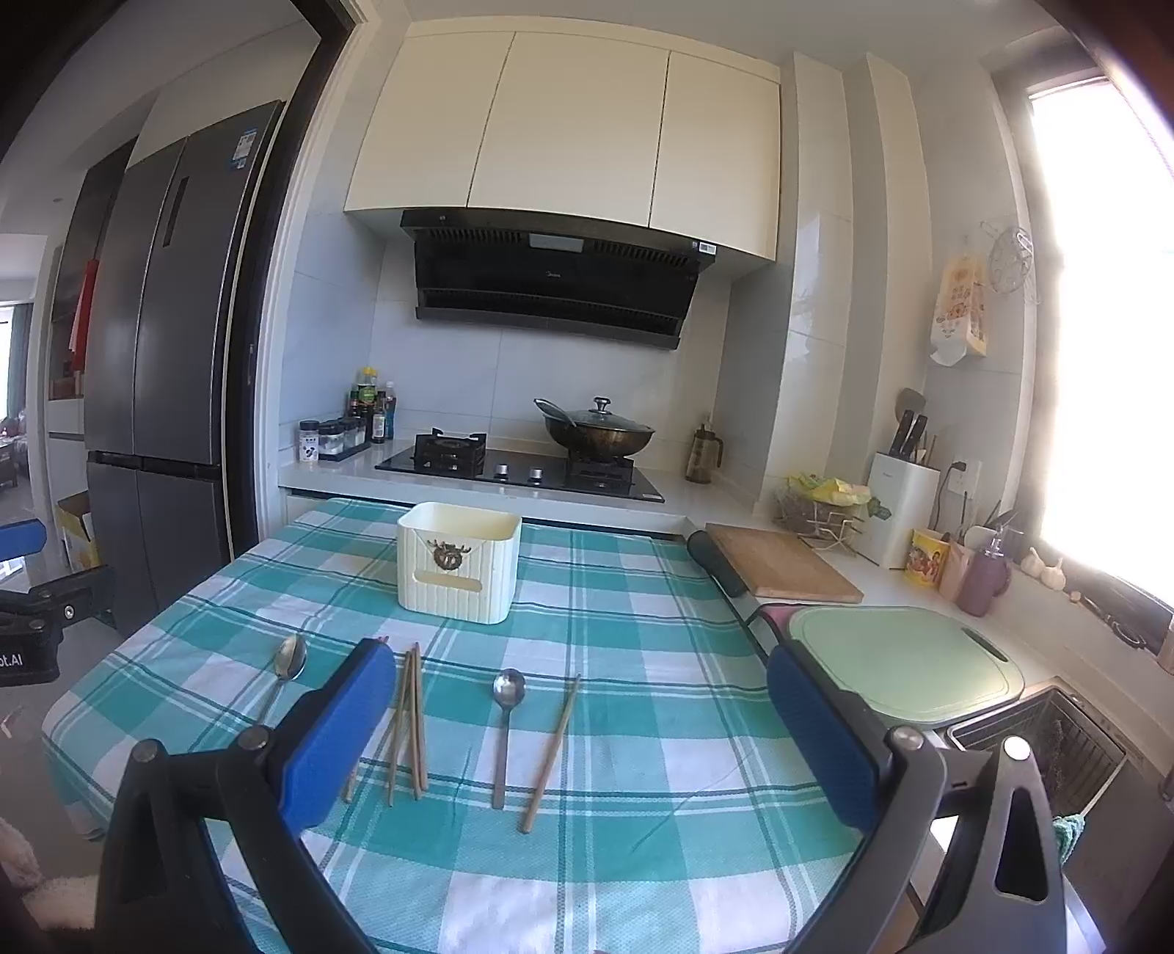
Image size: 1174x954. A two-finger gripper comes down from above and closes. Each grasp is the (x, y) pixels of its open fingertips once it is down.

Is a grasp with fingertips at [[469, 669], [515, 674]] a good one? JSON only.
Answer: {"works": false, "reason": "misses"}

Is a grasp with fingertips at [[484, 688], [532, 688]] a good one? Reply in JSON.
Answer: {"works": true}

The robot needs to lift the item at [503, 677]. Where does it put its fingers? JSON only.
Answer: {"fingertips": [[484, 689], [533, 693]]}

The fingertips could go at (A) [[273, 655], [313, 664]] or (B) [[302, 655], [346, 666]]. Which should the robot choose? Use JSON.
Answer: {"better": "A", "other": "finger_hits_object"}

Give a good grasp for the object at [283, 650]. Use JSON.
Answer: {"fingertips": [[270, 657], [313, 667]]}

